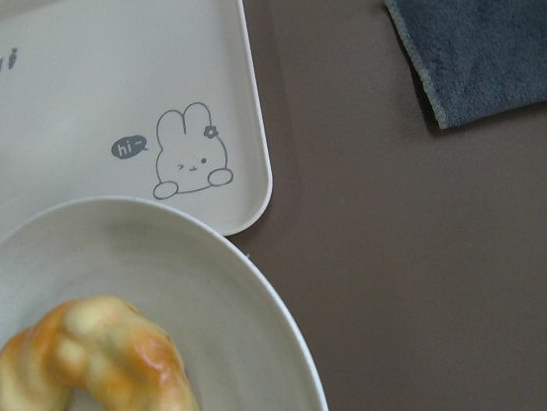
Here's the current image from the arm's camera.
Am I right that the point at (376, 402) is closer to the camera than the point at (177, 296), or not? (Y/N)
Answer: N
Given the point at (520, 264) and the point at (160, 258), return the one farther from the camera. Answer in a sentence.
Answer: When the point at (520, 264) and the point at (160, 258) are compared by camera distance, the farther is the point at (520, 264).
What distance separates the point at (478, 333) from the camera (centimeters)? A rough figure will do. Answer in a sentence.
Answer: The estimated depth of the point at (478, 333) from the camera is 27 cm.
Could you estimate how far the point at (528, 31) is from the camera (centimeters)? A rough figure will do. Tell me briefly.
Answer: The point at (528, 31) is at a depth of 28 cm.
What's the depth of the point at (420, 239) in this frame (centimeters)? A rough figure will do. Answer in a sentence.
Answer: The range from the camera to the point at (420, 239) is 28 cm.
